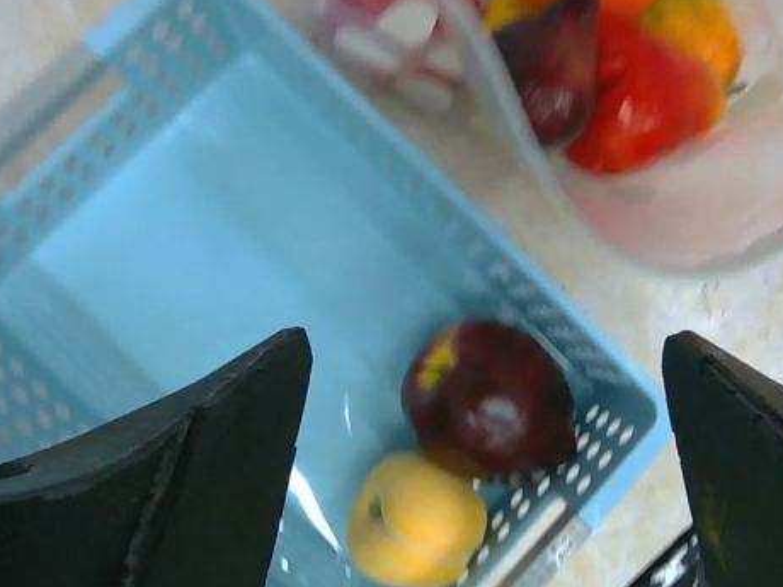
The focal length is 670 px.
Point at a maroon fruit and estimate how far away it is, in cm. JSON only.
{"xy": [557, 55], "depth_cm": 24.0}
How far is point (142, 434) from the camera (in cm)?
8.9
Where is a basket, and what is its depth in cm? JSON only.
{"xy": [186, 228], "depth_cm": 35.3}
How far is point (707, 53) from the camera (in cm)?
29.8
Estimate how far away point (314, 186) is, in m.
0.36
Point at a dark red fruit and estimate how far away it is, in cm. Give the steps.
Pixel: (487, 397)
Endpoints: (402, 398), (572, 398)
Apparent span = 572 − 402 = 170 px
Actual span ≈ 8.2 cm
Depth = focal length × actual span / apparent span = 670 × 8.2 / 170 = 32.3 cm
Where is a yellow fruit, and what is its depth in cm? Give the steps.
Pixel: (417, 521)
Endpoints: (384, 586), (445, 470)
Apparent span = √((445 − 384)² + (586 − 470)²) = 131 px
Actual span ≈ 5.8 cm
Depth = focal length × actual span / apparent span = 670 × 5.8 / 131 = 29.7 cm
